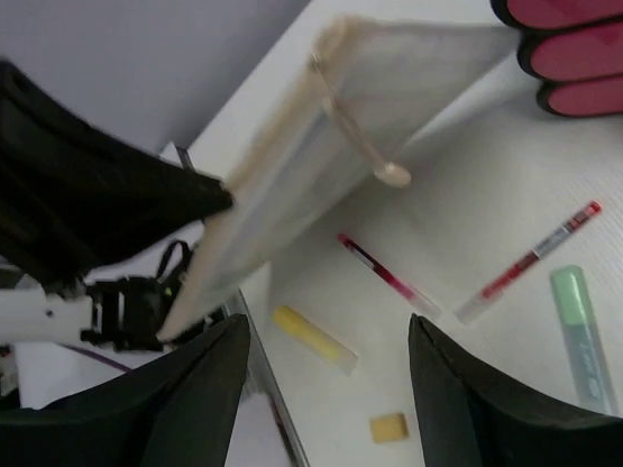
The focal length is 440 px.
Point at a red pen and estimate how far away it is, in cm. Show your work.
Location: (495, 289)
Edges: (459, 319), (598, 204)
Span in pixels = √((598 − 459)² + (319 − 204)²) = 180 px
Real span ≈ 14.2 cm
Distance = focal length × real span ÷ span in pixels = 440 × 14.2 ÷ 180 = 34.7 cm
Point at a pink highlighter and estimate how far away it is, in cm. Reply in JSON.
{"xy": [418, 300], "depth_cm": 41.3}
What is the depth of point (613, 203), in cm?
33.2
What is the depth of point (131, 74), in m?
0.580
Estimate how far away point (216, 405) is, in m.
0.112
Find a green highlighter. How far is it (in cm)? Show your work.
Location: (595, 390)
Edges: (567, 346), (598, 338)
Span in pixels = √((598 − 567)² + (346 − 338)²) = 32 px
Real span ≈ 2.2 cm
Distance = focal length × real span ÷ span in pixels = 440 × 2.2 ÷ 32 = 30.3 cm
